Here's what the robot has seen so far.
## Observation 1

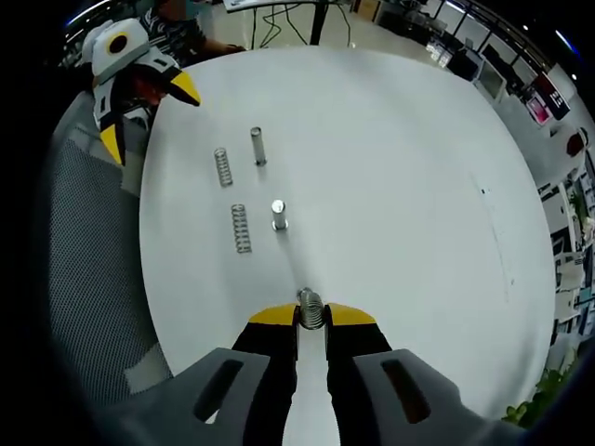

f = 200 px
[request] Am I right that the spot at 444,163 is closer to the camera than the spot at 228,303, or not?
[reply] Nope.
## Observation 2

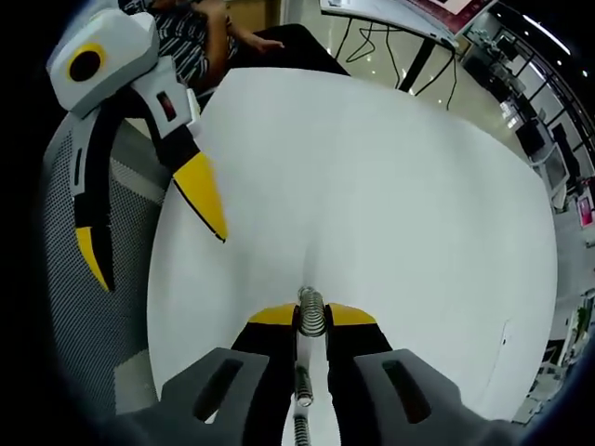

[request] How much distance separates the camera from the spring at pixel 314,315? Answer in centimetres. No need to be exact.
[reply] 11 centimeters.
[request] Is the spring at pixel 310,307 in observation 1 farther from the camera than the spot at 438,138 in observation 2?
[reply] Nope.
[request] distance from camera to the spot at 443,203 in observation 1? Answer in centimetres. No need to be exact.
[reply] 25 centimeters.
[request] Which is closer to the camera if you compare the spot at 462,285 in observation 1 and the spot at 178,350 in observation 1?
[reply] The spot at 178,350 in observation 1.
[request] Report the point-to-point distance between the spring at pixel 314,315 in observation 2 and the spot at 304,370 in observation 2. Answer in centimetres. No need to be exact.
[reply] 11 centimeters.
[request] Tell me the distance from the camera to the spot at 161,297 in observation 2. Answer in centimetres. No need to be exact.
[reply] 17 centimeters.
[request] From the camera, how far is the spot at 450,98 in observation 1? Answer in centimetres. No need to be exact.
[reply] 38 centimeters.
